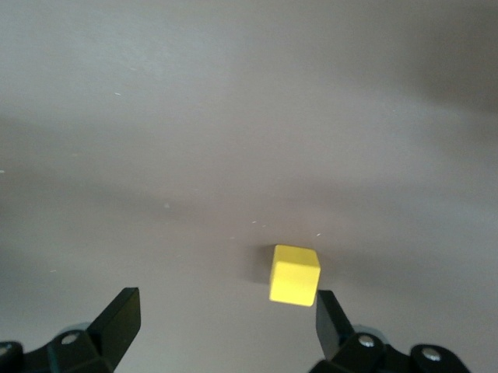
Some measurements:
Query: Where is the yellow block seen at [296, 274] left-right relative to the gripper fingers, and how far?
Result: Looks like 6.3 cm to the right.
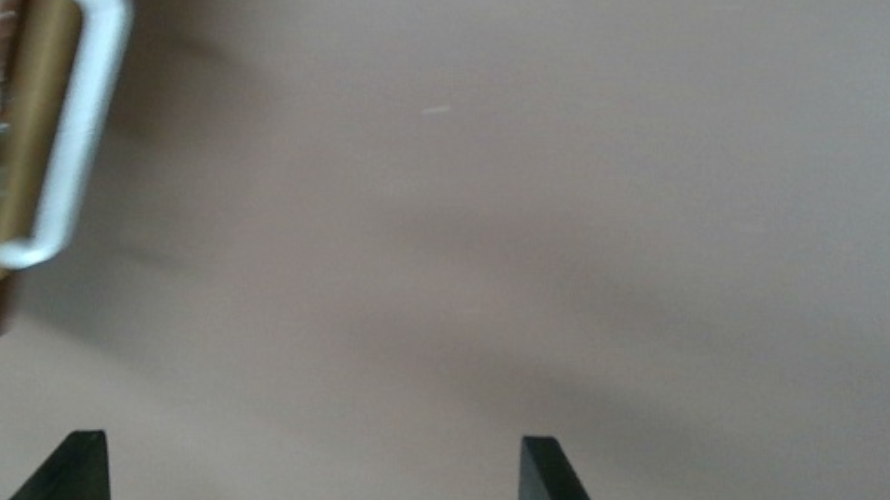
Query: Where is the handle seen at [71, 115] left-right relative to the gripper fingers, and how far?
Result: Looks like 15.9 cm to the left.
